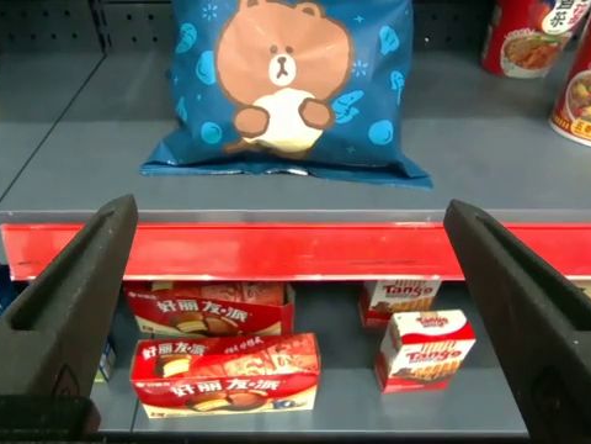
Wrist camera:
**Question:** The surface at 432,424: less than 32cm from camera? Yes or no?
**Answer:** no

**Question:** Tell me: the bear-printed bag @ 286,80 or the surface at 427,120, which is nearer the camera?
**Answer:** The bear-printed bag @ 286,80, I think.

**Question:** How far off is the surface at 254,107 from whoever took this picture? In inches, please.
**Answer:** Maybe 10.5in.

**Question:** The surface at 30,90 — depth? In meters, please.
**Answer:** 0.395m from the camera.

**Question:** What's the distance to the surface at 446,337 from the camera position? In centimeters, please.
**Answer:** Its depth is about 54.0cm.

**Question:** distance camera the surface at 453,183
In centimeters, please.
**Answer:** Its depth is about 30.6cm.

